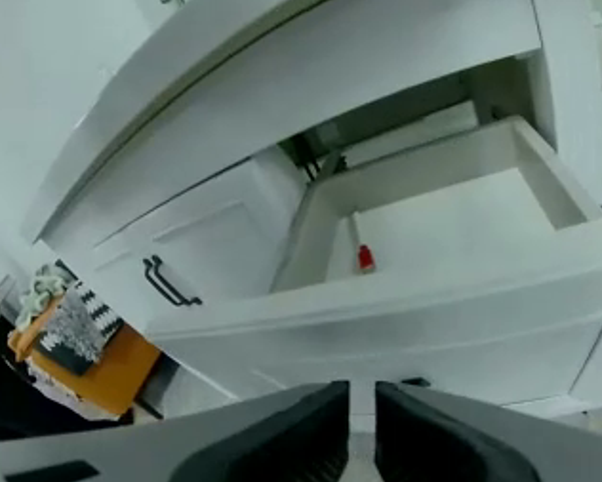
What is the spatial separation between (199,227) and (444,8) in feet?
1.23

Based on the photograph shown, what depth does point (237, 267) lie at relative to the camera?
43.4 centimetres

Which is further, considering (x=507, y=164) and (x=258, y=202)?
(x=258, y=202)

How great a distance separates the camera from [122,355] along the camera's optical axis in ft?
3.51

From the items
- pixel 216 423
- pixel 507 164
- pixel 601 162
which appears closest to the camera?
pixel 216 423

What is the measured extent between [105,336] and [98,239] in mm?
714

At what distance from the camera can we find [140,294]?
0.60m

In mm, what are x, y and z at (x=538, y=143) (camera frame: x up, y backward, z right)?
(85, -184, 197)

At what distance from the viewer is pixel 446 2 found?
0.16 m

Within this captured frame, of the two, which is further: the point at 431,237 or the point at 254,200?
the point at 254,200

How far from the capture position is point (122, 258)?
1.728 ft

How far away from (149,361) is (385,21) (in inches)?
54.52

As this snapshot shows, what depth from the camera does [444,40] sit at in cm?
17.6

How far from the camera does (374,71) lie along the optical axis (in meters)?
0.21

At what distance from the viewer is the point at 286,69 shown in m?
0.23

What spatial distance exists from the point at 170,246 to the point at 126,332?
0.88 meters

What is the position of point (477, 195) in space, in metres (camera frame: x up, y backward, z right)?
(0.049, -0.262, 0.182)

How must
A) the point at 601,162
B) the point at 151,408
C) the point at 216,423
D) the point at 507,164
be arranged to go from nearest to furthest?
the point at 216,423, the point at 601,162, the point at 507,164, the point at 151,408

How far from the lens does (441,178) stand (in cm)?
29.5

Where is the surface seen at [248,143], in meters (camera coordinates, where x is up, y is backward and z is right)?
(0.099, -0.292, -0.056)

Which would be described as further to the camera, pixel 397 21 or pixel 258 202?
pixel 258 202

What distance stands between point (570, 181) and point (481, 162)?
134mm

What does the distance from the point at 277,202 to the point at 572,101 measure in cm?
31.4
